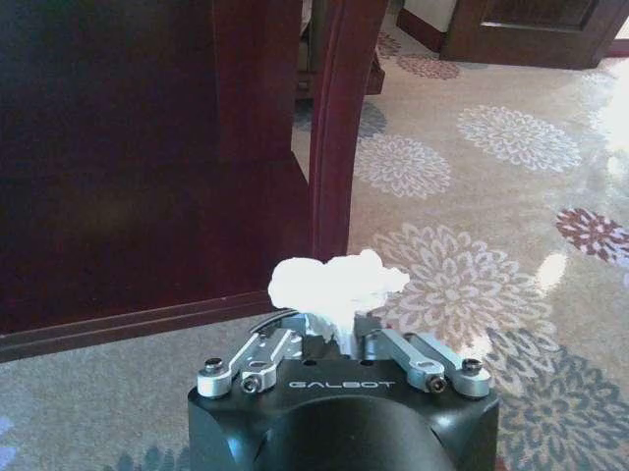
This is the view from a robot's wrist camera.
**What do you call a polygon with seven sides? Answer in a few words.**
A heptagon

**Find which of the surface at <237, 213> and the surface at <443, 119> lies farther from the camera.**
The surface at <443, 119>.

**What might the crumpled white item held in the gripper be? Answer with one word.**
Tissue

**How far from the camera would you say the surface at <151, 299> is? Answer in mm.**
728 mm.

**Nearer to camera: the table leg near <339, 118>, or the surface at <245, 115>?**
The table leg near <339, 118>.

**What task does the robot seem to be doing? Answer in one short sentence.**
It seems to be picking up and carrying a piece of litter.

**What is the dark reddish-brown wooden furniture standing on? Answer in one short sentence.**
The wooden furniture is standing on a patterned carpet.

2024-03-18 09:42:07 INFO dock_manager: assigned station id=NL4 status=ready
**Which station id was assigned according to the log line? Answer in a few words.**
Station id NL4

